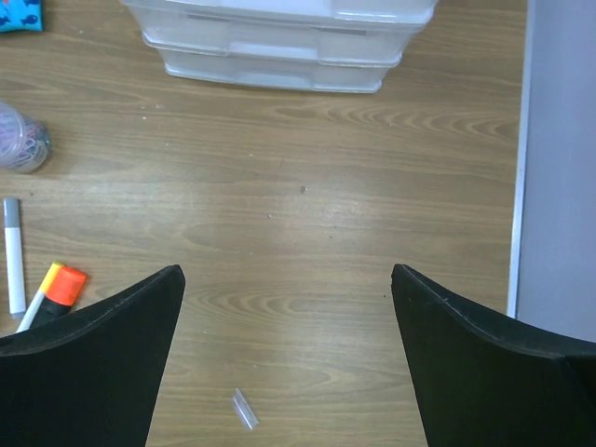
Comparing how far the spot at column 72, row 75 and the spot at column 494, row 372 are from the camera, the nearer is the spot at column 494, row 372.
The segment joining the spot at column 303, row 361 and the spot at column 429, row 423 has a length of 0.303 m.
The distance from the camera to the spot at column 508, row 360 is 0.065 m.
